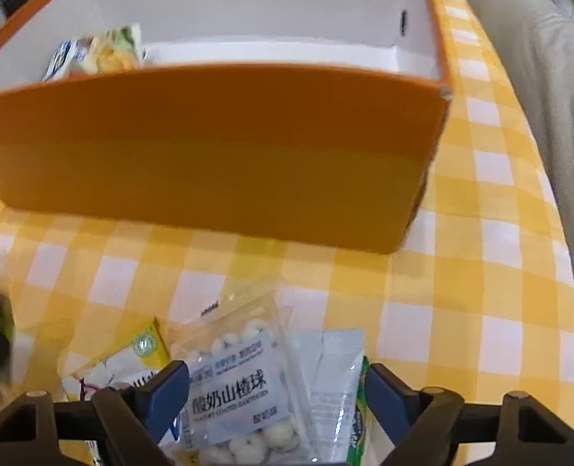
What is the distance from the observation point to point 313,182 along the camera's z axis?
166 mm

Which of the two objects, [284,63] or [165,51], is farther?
[165,51]

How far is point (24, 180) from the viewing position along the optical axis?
0.675ft

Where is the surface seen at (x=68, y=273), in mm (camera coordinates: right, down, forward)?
(-136, 22, 214)

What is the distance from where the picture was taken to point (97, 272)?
0.212 m

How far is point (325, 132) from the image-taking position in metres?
0.140

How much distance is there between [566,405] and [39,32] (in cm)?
44.8

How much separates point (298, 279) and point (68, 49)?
0.241 m

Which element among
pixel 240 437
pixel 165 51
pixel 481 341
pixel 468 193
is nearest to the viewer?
pixel 240 437

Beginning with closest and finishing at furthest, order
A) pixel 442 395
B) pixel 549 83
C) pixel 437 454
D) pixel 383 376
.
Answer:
1. pixel 437 454
2. pixel 442 395
3. pixel 383 376
4. pixel 549 83

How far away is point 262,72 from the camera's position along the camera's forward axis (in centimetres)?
12.1

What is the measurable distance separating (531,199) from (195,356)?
0.745ft

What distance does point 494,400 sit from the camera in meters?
0.161

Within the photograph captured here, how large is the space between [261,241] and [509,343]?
0.485 feet

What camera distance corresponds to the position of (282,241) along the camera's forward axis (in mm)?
214

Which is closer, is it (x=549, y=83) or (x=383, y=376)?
(x=383, y=376)

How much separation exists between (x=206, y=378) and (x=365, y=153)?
0.371 feet

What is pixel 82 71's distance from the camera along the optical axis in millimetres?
238

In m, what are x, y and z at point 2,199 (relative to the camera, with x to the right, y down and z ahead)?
(-0.212, -0.032, 0.234)

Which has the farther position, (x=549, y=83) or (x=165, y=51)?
(x=549, y=83)

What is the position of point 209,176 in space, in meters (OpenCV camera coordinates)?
(-0.035, -0.027, 0.176)

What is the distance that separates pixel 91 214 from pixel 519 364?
26.8 cm

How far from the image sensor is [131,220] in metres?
0.226
